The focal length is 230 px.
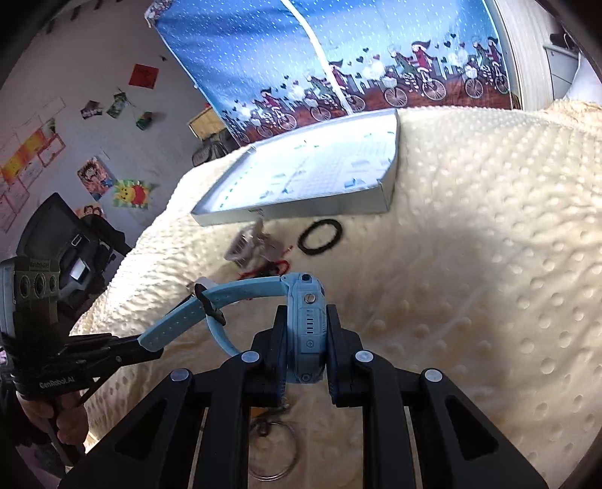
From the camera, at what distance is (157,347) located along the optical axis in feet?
0.388

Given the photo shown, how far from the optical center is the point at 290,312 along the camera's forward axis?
100 mm

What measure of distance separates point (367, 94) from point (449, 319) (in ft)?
3.239

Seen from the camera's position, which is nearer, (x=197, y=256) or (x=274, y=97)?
(x=197, y=256)

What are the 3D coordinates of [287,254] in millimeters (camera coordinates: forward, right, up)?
(255, -17, -1)

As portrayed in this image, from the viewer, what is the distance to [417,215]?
20.8cm

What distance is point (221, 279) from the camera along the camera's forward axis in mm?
267

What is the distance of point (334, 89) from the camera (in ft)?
2.661

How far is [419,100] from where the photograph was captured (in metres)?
0.710

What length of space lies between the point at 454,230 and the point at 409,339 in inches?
4.33

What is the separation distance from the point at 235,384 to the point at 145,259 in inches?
17.64

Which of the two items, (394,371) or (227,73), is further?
(227,73)

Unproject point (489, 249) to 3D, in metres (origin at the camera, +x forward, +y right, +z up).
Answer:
(0.137, 0.146, 0.003)

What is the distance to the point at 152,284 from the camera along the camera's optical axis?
314 millimetres

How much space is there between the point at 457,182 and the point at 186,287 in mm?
369

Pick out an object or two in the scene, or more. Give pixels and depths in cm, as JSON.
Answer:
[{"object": "pale blue watch", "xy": [307, 331], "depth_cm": 9.4}]

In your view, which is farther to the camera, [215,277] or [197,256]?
[197,256]

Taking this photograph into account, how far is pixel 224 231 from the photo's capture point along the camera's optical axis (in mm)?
343
